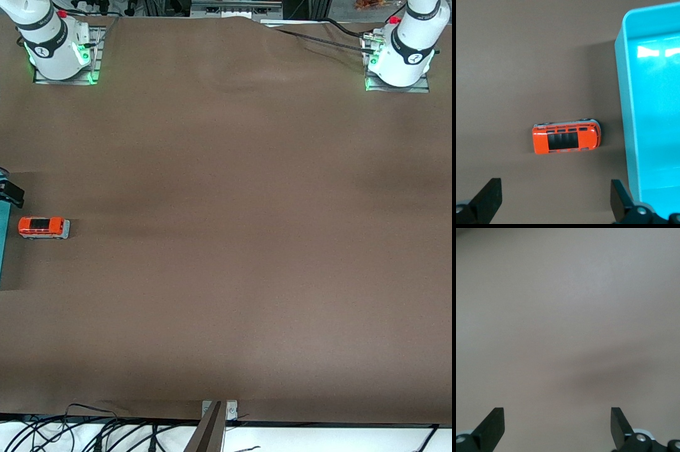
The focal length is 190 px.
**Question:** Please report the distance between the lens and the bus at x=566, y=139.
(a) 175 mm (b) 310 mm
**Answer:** b

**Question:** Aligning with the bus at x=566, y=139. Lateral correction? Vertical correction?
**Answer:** 6 mm right, then 4 mm up

